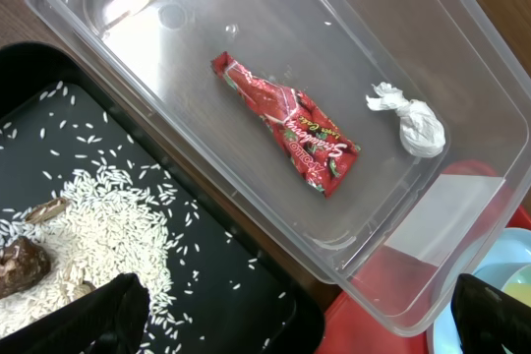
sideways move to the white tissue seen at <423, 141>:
Right: 11 cm.
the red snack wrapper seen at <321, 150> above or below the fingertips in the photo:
Above.
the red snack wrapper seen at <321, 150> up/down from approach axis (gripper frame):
Down: 2 cm.
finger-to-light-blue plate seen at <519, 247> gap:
33 cm.
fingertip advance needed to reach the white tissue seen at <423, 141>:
19 cm.
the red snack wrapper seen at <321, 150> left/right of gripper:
Right.
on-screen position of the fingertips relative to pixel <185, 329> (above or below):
Above.
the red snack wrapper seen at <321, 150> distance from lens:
26 cm.
